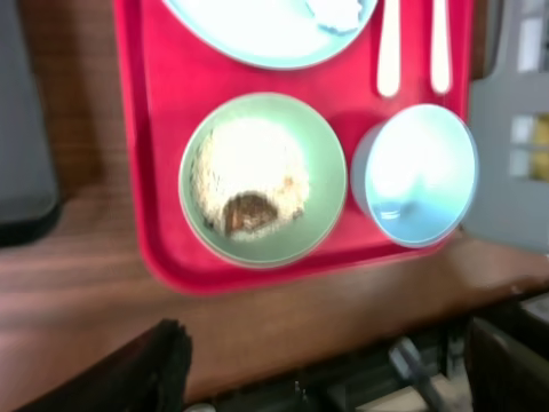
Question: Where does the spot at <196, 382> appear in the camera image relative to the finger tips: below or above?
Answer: below

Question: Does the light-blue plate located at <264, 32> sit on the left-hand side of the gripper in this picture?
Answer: yes

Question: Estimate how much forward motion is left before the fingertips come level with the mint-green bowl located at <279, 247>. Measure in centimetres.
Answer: 17.4 cm

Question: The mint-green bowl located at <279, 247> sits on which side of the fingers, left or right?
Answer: left

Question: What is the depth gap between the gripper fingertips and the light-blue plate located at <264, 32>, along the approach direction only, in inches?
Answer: 9.4 in

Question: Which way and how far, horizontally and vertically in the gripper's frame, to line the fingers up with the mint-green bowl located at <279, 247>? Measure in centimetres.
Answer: left 3.7 cm; down 8.2 cm

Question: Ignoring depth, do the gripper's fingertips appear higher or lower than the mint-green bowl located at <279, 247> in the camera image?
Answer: lower

